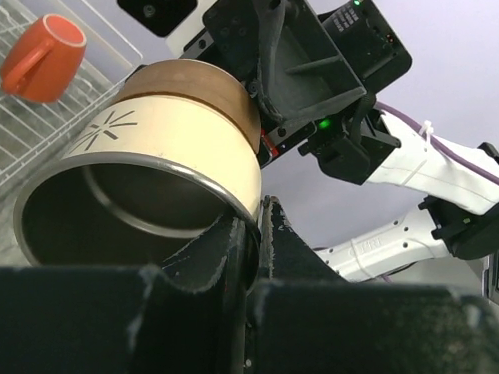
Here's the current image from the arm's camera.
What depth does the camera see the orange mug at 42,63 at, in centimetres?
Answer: 50.4 centimetres.
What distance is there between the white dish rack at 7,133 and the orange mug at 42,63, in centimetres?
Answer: 11.3 centimetres.
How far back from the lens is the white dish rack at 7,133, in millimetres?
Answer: 530 millimetres.
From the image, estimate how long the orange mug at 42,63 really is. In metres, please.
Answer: 0.121 metres.
